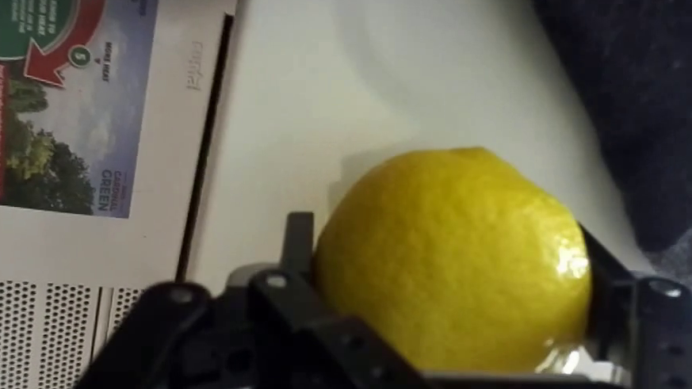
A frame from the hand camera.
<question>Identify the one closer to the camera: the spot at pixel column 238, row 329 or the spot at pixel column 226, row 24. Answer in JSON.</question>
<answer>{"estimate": "spot at pixel column 238, row 329"}</answer>
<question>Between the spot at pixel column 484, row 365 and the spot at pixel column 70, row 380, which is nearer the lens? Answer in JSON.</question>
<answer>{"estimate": "spot at pixel column 484, row 365"}</answer>
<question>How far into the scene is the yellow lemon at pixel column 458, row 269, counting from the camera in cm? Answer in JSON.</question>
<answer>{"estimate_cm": 12.7}</answer>
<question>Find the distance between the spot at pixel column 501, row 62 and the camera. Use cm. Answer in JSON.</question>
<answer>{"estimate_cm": 17.2}</answer>
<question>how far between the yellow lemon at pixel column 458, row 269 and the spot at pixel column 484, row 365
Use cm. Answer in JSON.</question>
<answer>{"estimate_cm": 2.1}</answer>
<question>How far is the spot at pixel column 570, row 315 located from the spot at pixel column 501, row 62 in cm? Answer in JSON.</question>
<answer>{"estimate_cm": 7.8}</answer>
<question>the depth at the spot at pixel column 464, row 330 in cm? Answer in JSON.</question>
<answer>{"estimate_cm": 12.6}</answer>
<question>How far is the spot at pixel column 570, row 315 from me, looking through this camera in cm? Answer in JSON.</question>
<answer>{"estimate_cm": 13.1}</answer>
